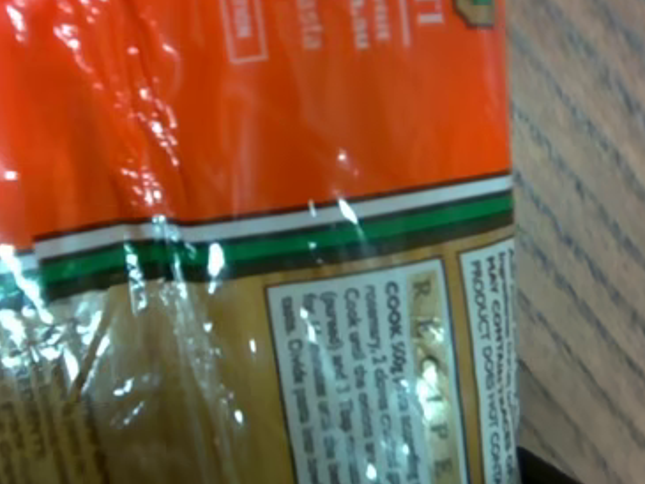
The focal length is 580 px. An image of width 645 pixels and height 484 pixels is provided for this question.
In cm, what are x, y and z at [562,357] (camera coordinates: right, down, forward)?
(4.3, 2.1, 10.6)

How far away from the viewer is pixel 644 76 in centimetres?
10.3

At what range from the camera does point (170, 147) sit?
61mm

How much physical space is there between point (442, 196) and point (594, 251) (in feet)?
0.175

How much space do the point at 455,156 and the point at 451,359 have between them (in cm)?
2.3

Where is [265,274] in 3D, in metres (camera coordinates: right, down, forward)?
(-0.006, 0.004, 0.062)

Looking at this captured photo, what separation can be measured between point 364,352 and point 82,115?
4.0 centimetres

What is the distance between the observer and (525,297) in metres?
0.103

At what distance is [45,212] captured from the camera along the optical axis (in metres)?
0.061

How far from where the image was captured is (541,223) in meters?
0.102

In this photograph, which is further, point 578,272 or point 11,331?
point 578,272

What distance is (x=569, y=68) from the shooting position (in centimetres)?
10.0

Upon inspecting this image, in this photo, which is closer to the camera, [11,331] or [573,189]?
[11,331]

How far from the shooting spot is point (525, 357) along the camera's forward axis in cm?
10.4

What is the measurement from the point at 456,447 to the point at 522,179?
0.170ft

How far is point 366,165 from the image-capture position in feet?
0.204

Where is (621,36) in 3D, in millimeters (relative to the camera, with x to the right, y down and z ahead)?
(50, -34, 101)

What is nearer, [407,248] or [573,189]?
[407,248]

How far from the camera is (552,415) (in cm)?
10.6

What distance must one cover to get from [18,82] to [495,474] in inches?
2.81
